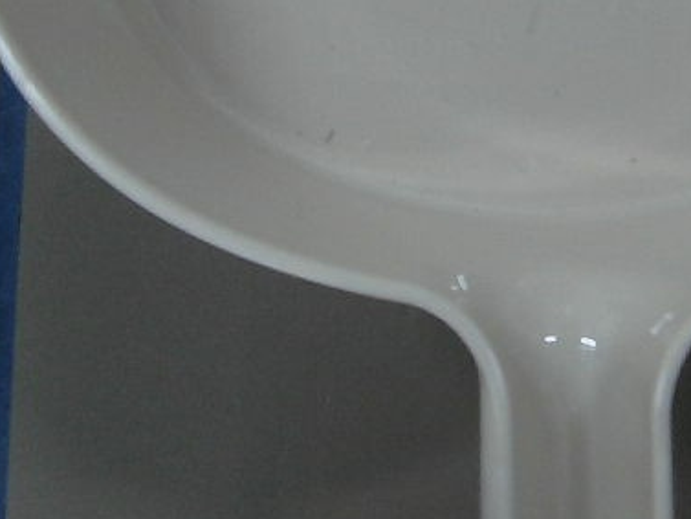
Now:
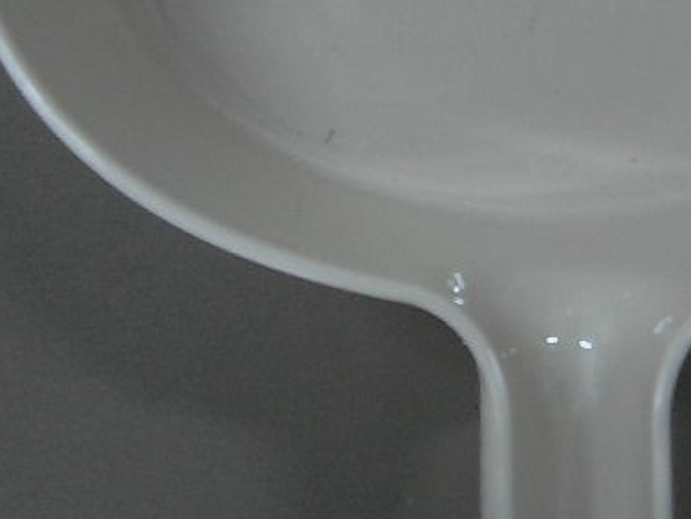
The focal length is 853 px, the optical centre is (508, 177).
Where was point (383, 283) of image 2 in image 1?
moved
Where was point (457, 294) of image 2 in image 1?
moved
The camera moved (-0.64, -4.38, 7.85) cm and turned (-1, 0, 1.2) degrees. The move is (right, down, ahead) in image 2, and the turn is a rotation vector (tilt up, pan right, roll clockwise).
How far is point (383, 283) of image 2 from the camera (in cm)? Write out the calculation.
Match in image 1: it moved, so can't triangulate
Depth ~ 14.7 cm
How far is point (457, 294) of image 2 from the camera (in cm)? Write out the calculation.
Match in image 1: it moved, so can't triangulate
Depth ~ 14.7 cm
